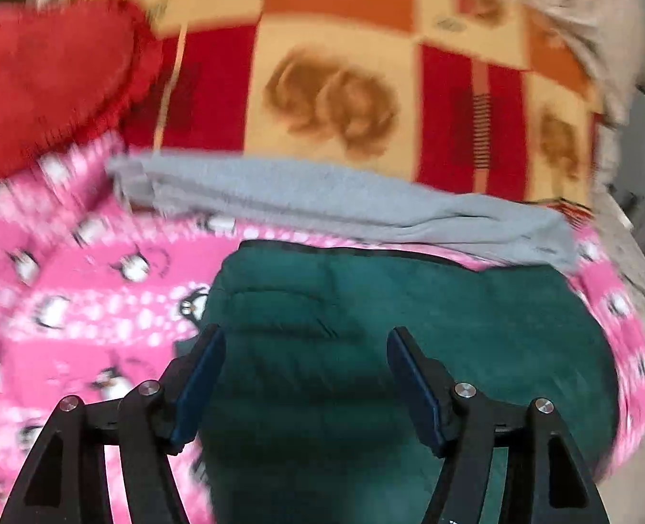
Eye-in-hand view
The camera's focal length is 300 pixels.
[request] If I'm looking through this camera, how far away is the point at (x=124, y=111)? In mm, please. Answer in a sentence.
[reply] The point at (x=124, y=111) appears at a camera distance of 330 mm.
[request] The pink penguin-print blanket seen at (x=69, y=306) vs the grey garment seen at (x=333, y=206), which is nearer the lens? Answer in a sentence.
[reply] Measured from the camera, the closer of the pink penguin-print blanket seen at (x=69, y=306) and the grey garment seen at (x=333, y=206) is the pink penguin-print blanket.
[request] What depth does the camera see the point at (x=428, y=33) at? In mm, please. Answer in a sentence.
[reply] The point at (x=428, y=33) sits 372 mm from the camera.
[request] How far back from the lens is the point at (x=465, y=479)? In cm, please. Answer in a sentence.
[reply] From the viewpoint of this photo, the point at (x=465, y=479) is 4.5 cm away.
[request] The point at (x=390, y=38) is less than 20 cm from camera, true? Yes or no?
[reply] no
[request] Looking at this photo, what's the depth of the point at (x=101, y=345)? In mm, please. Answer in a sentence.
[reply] The estimated depth of the point at (x=101, y=345) from the camera is 207 mm.
